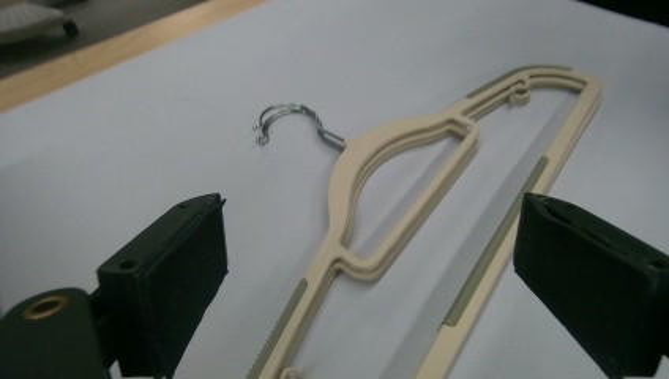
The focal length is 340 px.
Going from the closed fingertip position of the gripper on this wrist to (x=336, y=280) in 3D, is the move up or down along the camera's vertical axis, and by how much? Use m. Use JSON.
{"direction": "down", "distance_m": 0.048}

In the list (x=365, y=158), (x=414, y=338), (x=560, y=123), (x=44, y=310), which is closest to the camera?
(x=44, y=310)

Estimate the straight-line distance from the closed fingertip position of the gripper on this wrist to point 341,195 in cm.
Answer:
12.3

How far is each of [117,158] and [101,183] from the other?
2.5 centimetres

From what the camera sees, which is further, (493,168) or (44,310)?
(493,168)

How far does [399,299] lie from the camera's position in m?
0.201

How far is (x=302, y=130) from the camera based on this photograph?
28.6 cm

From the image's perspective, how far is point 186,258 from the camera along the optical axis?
0.247 ft

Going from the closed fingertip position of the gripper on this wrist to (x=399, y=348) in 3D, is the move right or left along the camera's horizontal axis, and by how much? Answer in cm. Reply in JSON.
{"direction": "right", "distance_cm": 2.6}

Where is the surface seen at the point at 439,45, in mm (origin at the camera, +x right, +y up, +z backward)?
(112, 155, -365)

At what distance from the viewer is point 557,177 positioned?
256 millimetres

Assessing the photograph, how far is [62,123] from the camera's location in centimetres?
28.9

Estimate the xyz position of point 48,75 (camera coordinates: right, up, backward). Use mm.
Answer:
(-306, 122, -362)

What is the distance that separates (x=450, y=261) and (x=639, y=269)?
158 mm

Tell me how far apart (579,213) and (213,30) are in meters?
0.403

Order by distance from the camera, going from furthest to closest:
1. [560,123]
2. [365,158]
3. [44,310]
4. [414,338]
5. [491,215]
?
1. [560,123]
2. [365,158]
3. [491,215]
4. [414,338]
5. [44,310]

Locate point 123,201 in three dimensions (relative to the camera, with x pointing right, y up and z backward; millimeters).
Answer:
(-150, -8, -242)

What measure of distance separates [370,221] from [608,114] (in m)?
0.242

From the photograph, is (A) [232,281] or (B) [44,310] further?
(A) [232,281]

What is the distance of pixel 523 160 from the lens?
0.874ft

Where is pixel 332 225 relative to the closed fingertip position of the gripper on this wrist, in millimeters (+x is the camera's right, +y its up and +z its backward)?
(-11, -15, -108)

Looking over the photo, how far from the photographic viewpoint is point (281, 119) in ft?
0.965

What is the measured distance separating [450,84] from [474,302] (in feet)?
0.688

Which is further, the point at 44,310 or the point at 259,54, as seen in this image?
the point at 259,54

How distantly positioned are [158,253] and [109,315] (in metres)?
0.013

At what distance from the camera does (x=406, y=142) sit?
0.274m

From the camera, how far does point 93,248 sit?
220mm
